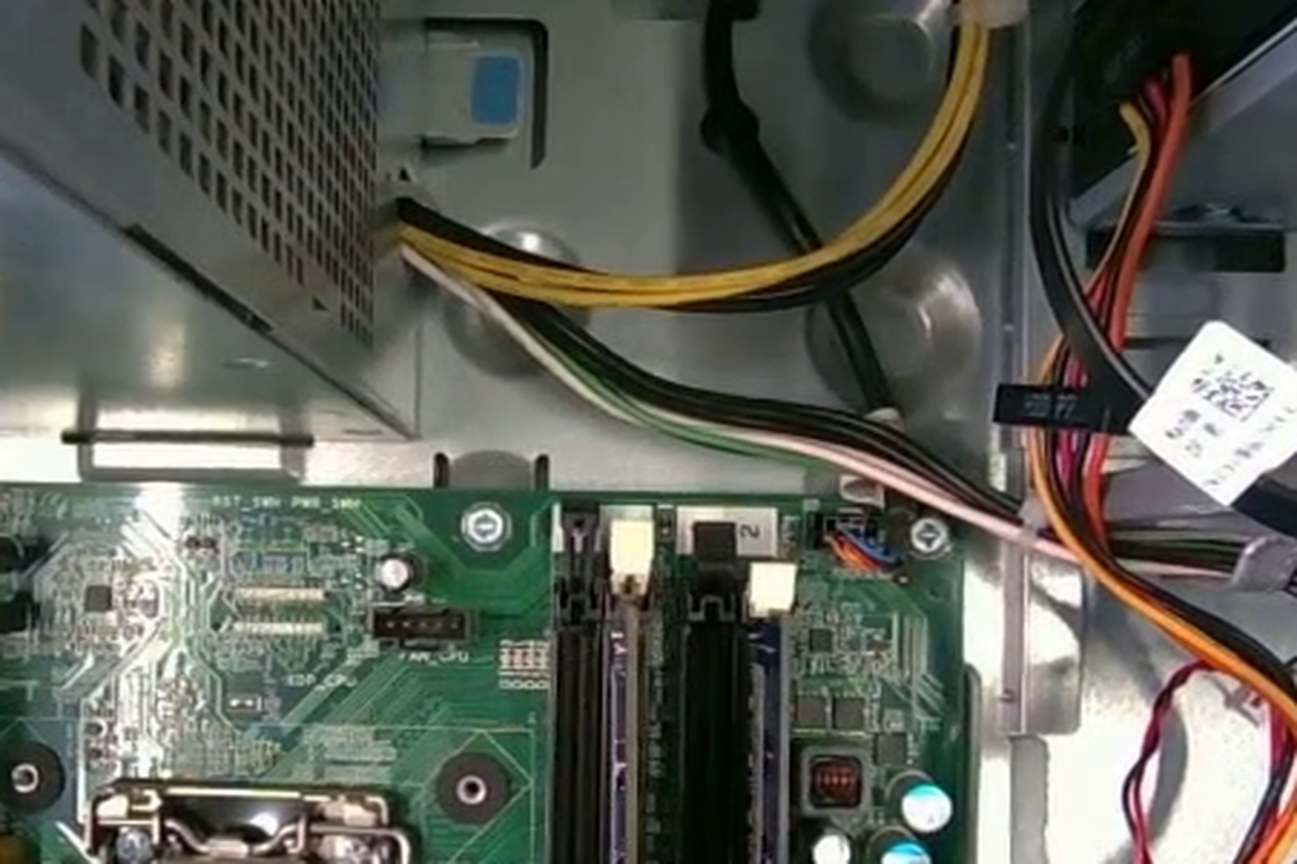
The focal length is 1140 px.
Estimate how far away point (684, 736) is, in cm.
17.5
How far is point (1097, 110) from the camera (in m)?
0.174
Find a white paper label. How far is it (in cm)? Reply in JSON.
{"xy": [1229, 414], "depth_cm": 10.7}
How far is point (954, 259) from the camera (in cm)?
19.7
